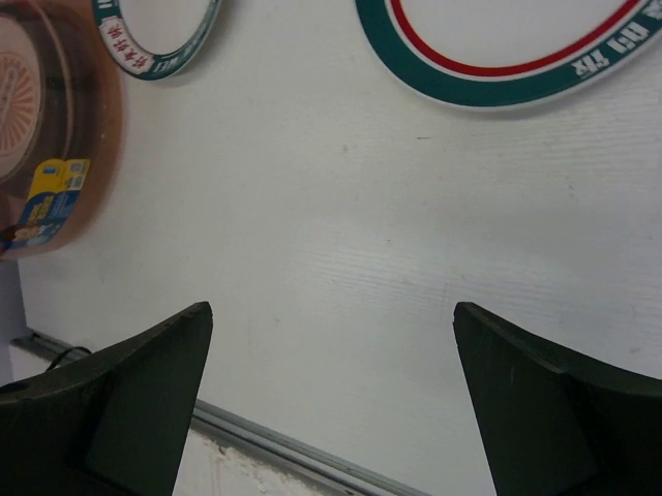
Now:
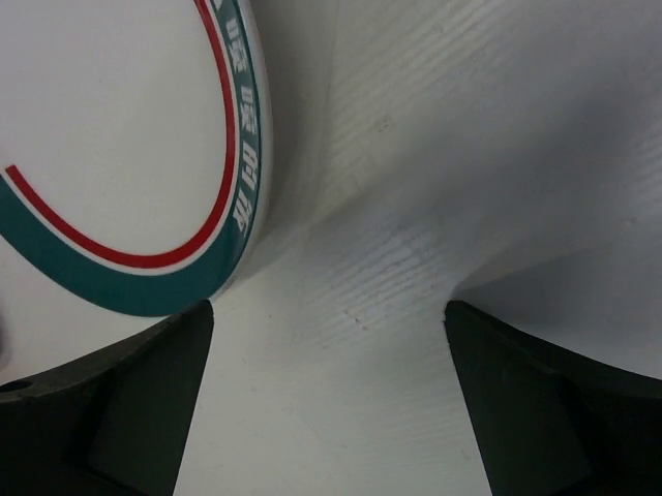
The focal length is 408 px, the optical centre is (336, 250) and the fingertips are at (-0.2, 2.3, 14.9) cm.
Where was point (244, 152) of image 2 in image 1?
[627, 29]
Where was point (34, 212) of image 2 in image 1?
out of view
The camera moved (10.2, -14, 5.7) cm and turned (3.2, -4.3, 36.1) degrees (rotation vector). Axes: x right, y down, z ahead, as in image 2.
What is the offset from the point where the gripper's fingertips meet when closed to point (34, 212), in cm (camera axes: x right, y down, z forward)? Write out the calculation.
In image 1: out of view, so can't triangulate
Depth ≈ 22.3 cm
Right of the camera ≈ -16.7 cm
Down from the camera ≈ -2.1 cm
From the fingertips = (right, down, depth) - fingertips = (-16.7, -2.1, 22.3) - (-0.2, 2.3, 14.9) = (-16.5, -4.4, 7.4) cm
Between the fingers? no
